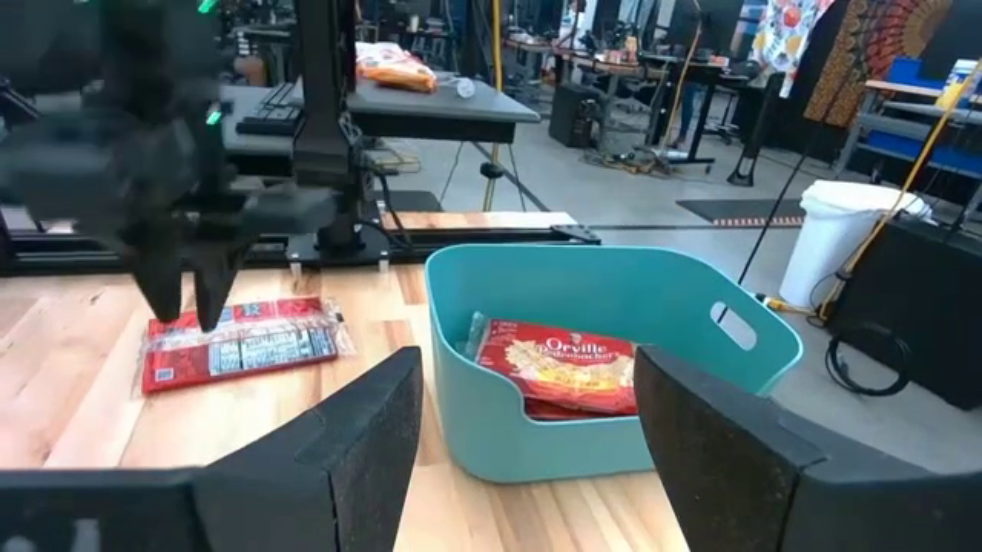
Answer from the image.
In the wrist camera's image, what's the vertical gap between the teal basket at pixel (x=576, y=450) and the gripper's pointing direction (m)? Answer in JSON. Use signs: + is down. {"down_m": 0.181}
In which direction and by how much should the end effector translate sideways to align with the lone popcorn bag at pixel (x=238, y=345) (m)? Answer in JSON. Use signs: + is right. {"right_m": -0.244}
How far ahead of the fingertips is the teal basket at pixel (x=576, y=450), measured along the gripper's pointing direction (m)? Answer in JSON. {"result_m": 0.190}
0.24 m forward along the gripper axis — would that still leave it short of the lone popcorn bag at pixel (x=238, y=345)? Answer in JSON. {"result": true}
Which way to the teal basket at pixel (x=576, y=450) from the tool tip, left or right? Answer in JSON. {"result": "right"}
